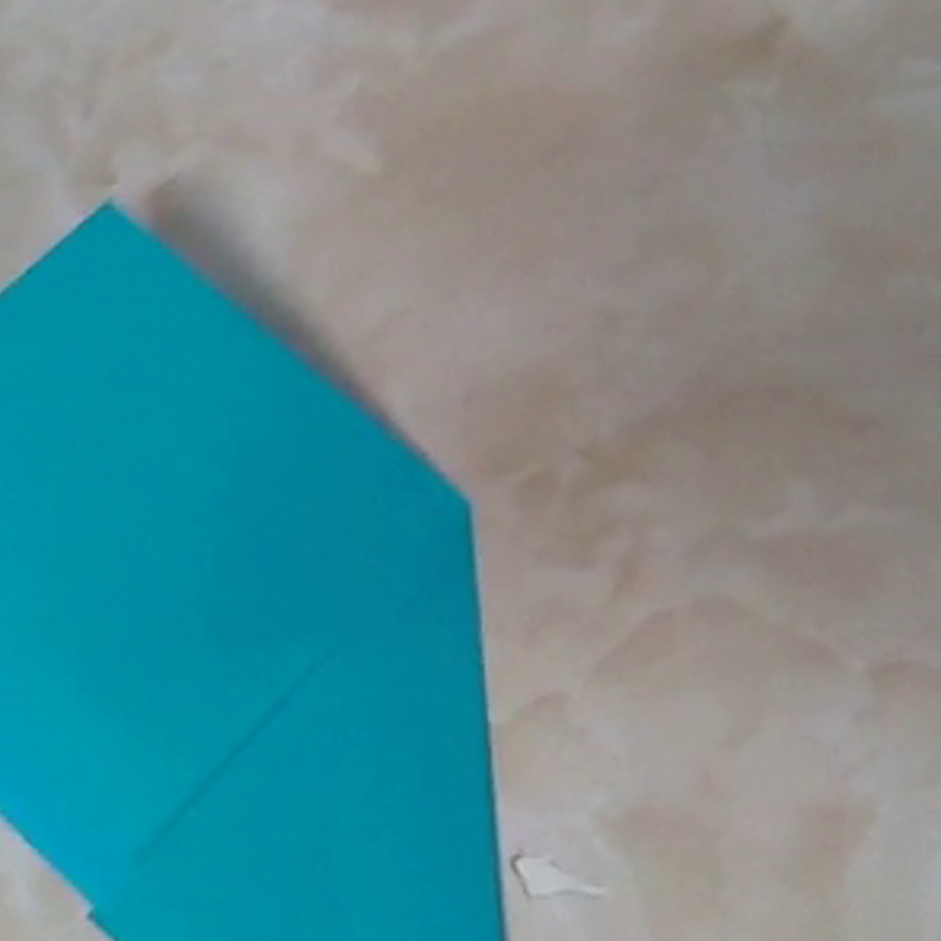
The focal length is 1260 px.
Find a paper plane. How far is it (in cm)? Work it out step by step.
Location: (202, 696)
Edge pixels: (90, 906), (474, 536)
Size in the image = √((474 − 90)² + (906 − 536)²) = 533 px
Physical size ≈ 9.2 cm
Distance from the camera = focal length × physical size / size in the image = 1260 × 9.2 / 533 = 21.7 cm
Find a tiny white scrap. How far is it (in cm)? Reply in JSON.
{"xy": [553, 878], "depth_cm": 21.3}
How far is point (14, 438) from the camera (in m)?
0.237
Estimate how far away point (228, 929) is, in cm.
21.4
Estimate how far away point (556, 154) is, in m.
0.242
